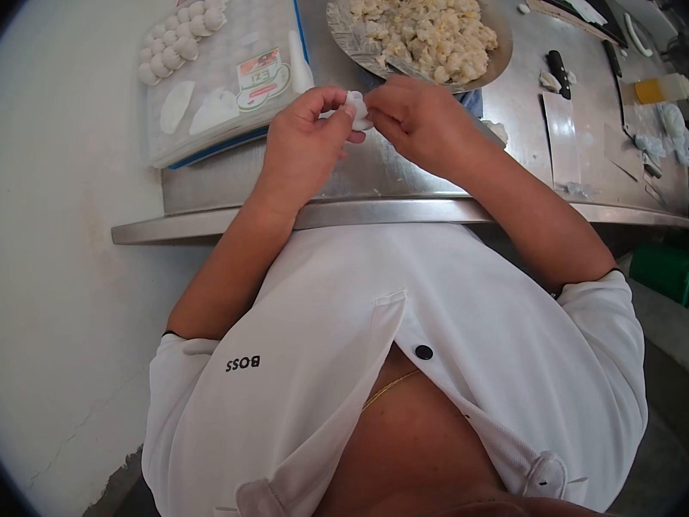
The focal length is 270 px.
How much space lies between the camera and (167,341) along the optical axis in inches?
9.89

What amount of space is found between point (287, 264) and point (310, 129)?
132 mm

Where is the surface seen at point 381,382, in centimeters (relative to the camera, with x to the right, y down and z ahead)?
(2.2, 7.7, 15.1)

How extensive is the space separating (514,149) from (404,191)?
9.11 inches

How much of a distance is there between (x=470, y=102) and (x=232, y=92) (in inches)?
15.00

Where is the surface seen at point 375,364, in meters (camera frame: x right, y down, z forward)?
(0.017, 0.058, 0.135)

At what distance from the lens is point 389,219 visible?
0.273m

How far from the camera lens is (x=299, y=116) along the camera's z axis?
0.203 m

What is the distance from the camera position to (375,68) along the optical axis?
30.5 cm

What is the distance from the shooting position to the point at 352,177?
1.375 ft

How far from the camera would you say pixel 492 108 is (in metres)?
0.360

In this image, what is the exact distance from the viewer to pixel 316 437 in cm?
10.4

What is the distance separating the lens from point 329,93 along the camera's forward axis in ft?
0.701

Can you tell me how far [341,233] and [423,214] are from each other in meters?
0.091

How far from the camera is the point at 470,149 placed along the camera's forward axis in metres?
0.195

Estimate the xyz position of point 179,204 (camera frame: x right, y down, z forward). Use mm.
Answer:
(-335, -107, 452)
